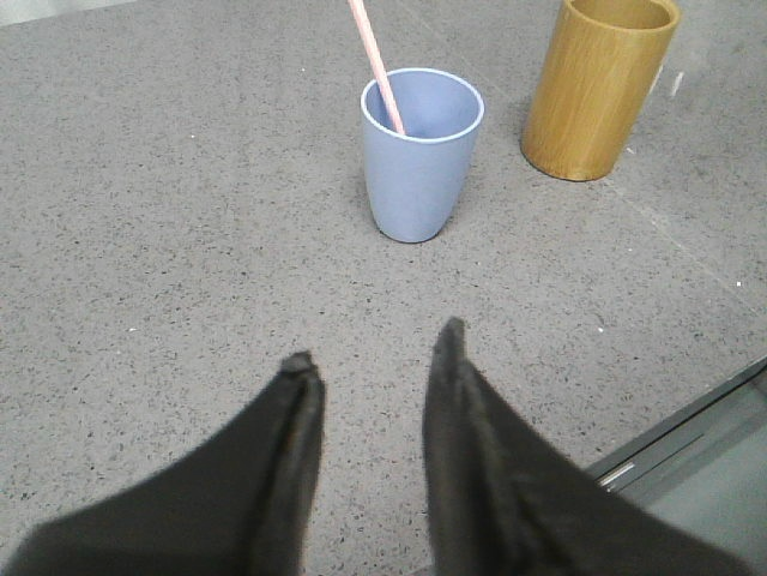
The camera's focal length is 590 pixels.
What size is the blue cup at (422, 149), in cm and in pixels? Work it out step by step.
Physical size ~ 11.8 cm
Opposite edges: (422, 69), (422, 240)
Apparent size = 240 - 69 = 171 px
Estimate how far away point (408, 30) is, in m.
0.645
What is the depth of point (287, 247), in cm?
42.9
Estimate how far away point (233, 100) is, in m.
0.545
